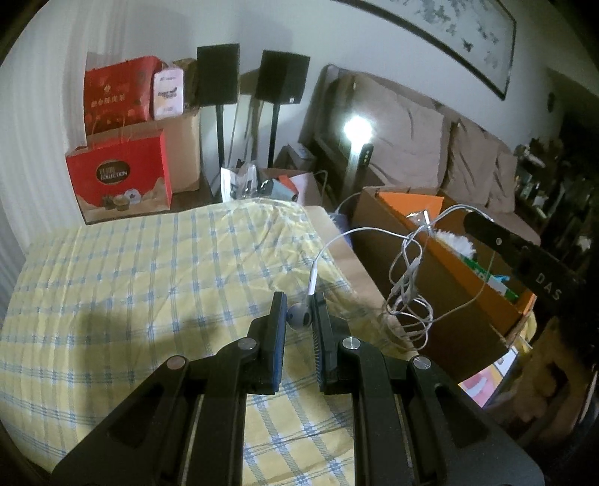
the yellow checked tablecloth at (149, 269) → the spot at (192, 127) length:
52.1 cm.
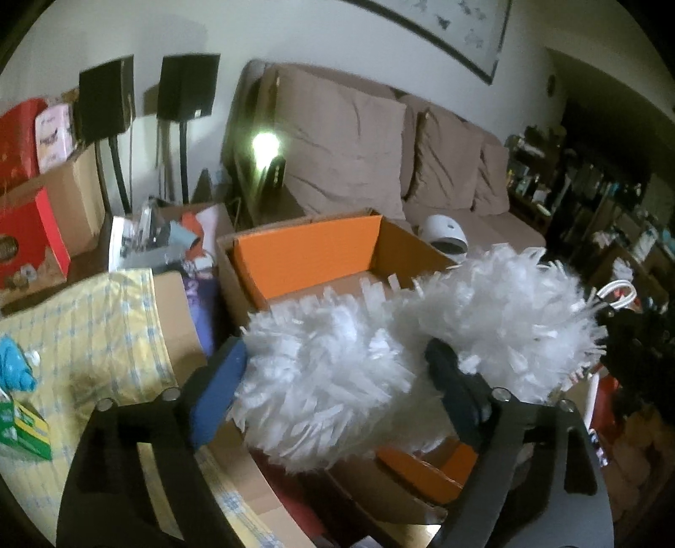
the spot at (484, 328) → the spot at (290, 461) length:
10.2 cm.
